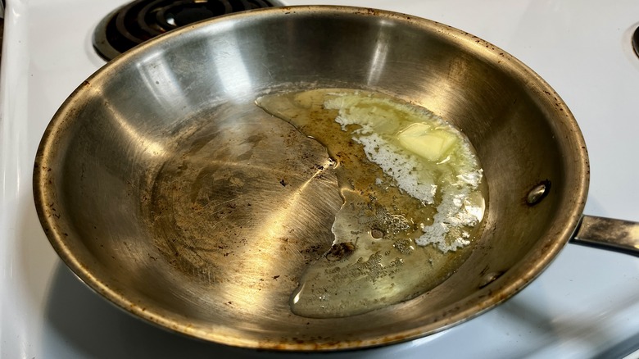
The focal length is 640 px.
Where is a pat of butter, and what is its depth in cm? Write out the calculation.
Location: (427, 141)
Endpoints: (397, 135), (452, 145)
Size in the image = √((452 − 397)² + (145 − 135)²) = 56 px
Actual size ≈ 2.9 cm
Depth = focal length × actual size ÷ size in the image = 640 × 2.9 ÷ 56 = 33.1 cm
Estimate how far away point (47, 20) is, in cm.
39.6
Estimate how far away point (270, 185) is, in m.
0.325
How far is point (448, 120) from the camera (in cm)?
35.2
